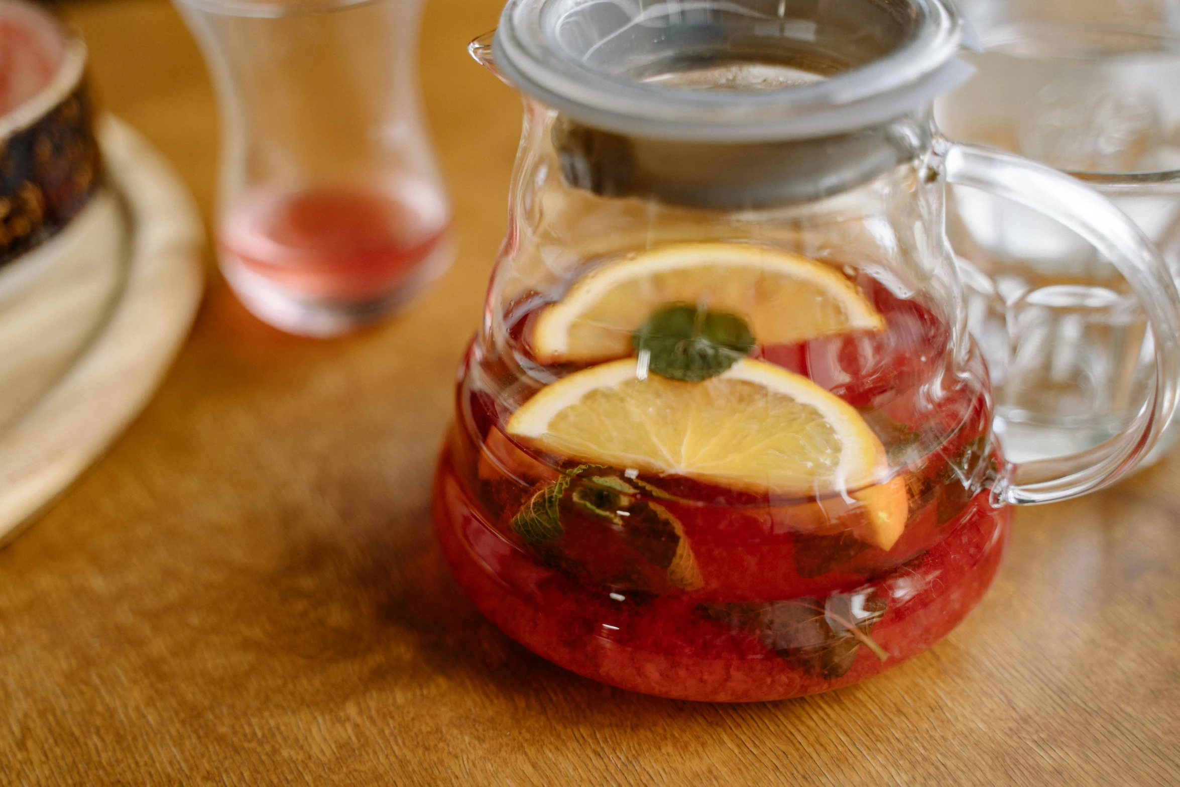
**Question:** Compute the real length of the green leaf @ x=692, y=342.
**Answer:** 2.5 cm.

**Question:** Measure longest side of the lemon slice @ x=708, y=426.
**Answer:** 7.2 cm.

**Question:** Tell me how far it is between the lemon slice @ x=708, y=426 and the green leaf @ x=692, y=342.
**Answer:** 1.9 cm.

